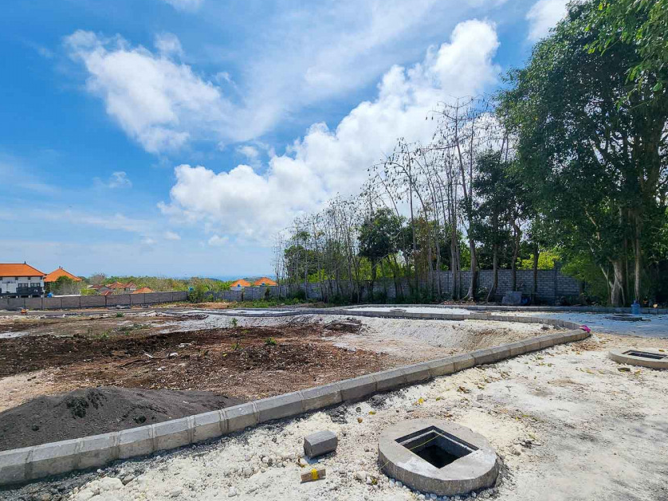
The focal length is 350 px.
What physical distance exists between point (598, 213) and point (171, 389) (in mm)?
11852

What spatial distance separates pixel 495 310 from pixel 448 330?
3.30 meters

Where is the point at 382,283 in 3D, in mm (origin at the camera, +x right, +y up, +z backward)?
(2672, -1888, -19717)

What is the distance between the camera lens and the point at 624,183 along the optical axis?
32.4ft

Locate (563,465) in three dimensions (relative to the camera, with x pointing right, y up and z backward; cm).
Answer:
(151, -142, -229)

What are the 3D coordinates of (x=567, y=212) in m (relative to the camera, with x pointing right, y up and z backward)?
(6.58, 1.05, -10.22)

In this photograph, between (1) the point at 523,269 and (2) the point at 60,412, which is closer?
(2) the point at 60,412

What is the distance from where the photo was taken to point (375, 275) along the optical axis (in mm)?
20039

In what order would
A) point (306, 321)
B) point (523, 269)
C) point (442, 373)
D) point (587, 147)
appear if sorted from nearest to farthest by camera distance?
point (442, 373), point (587, 147), point (306, 321), point (523, 269)

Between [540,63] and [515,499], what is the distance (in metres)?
11.8

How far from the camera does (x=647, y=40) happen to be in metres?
4.78

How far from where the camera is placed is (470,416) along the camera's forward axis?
3.10m

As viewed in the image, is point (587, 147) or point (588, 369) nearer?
point (588, 369)

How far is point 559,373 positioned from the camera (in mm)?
4328

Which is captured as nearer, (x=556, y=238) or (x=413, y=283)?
(x=556, y=238)

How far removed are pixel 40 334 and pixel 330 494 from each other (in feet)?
46.3

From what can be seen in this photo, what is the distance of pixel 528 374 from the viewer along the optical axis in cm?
432

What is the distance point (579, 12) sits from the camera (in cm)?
1046

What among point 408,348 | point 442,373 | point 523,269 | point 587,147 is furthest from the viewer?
point 523,269

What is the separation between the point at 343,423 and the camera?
302cm

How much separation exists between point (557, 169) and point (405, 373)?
9.39 m

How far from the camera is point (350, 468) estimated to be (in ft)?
7.50

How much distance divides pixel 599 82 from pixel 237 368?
11.5 meters
